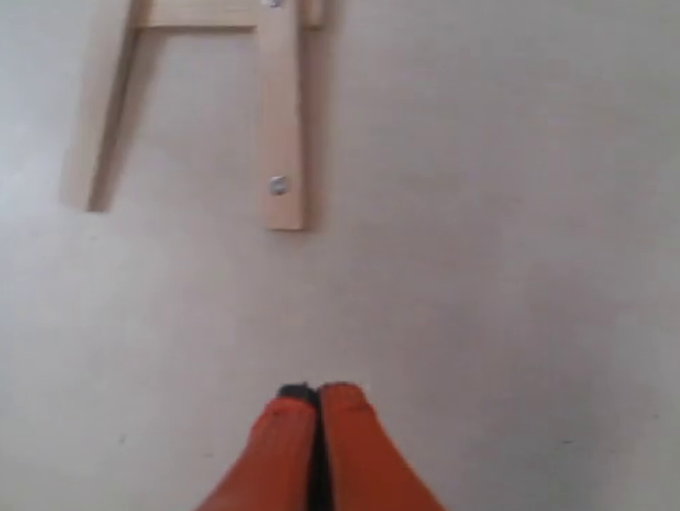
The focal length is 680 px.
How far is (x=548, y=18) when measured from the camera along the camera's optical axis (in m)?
0.251

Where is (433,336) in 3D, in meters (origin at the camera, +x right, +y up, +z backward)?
(0.035, -0.030, -0.257)

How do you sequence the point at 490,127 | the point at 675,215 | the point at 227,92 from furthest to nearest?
the point at 227,92
the point at 490,127
the point at 675,215

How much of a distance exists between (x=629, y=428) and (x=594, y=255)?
59 mm

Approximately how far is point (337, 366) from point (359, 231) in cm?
5.3

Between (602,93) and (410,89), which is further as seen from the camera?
(410,89)

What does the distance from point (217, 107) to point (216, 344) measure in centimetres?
10.0

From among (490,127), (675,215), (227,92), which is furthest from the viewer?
(227,92)

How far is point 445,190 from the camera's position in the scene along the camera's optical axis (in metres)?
0.259

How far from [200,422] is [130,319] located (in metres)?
0.055

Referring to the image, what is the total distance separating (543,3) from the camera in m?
0.252

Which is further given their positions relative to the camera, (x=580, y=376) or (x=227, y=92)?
(x=227, y=92)

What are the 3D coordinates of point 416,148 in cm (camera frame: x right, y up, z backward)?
(2.9, 4.1, -26.3)

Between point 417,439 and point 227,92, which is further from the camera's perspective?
point 227,92

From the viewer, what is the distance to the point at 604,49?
245mm

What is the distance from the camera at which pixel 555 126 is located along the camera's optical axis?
24.8 cm

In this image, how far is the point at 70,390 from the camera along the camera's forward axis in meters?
0.304

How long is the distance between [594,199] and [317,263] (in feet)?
0.343

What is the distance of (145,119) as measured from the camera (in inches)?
11.81

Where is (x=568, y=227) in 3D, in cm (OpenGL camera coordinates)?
(8.0, 1.0, -24.5)

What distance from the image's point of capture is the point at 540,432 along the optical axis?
0.244 meters

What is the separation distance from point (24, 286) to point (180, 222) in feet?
0.279

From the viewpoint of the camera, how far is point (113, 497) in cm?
29.4
